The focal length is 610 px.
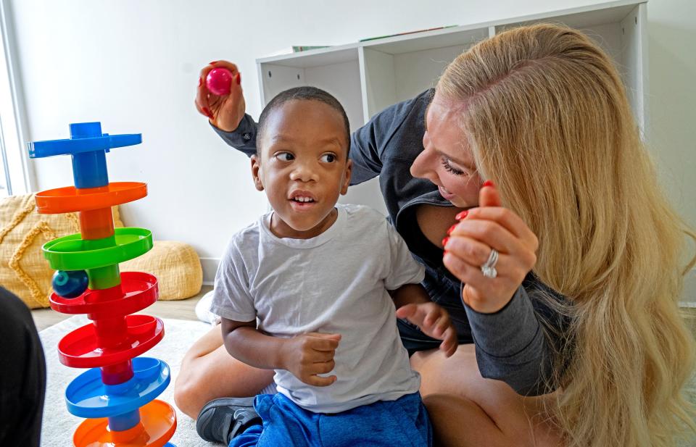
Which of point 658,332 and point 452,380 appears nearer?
point 658,332

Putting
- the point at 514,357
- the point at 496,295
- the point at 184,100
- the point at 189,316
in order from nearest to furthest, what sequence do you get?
the point at 496,295
the point at 514,357
the point at 189,316
the point at 184,100

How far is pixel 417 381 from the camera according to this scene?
1030 mm

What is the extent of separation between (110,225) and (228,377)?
0.53m

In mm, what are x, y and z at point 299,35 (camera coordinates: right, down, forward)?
(-190, -728, 2359)

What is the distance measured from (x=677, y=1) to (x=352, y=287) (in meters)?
1.52

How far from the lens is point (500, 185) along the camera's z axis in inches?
34.2

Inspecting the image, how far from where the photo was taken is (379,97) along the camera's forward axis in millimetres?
2037

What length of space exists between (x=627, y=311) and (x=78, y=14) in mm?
2724

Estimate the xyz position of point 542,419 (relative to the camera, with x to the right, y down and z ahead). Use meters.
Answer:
(0.34, 0.34, 1.05)

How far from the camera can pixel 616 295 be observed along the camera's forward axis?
2.95ft

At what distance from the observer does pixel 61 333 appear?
2.02 metres

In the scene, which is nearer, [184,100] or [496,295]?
[496,295]

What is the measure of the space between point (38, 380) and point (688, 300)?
200 cm

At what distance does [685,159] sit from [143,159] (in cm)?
217

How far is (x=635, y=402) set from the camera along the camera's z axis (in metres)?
0.92

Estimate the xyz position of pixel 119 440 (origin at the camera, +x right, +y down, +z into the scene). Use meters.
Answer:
(-0.35, 0.33, 0.94)

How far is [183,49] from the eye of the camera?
258 centimetres

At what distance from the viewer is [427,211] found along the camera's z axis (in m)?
1.11

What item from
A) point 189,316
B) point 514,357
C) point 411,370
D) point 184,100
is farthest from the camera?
point 184,100

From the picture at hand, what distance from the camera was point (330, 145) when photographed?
0.93 metres

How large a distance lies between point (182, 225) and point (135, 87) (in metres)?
0.65
